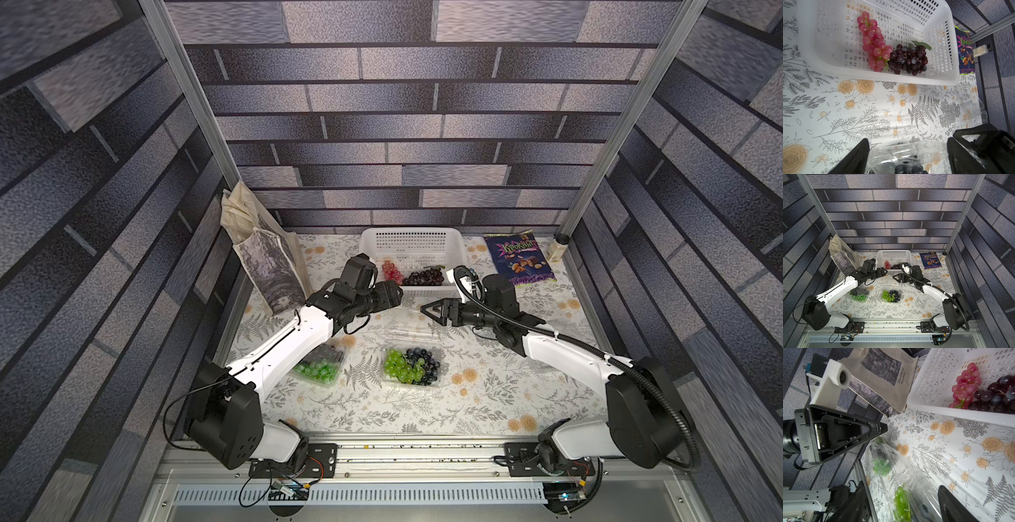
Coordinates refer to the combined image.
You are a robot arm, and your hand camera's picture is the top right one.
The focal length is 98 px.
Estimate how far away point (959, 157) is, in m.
0.073
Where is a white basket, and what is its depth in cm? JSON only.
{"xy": [886, 78], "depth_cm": 16.8}
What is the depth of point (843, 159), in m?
0.068
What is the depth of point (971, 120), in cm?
50.6
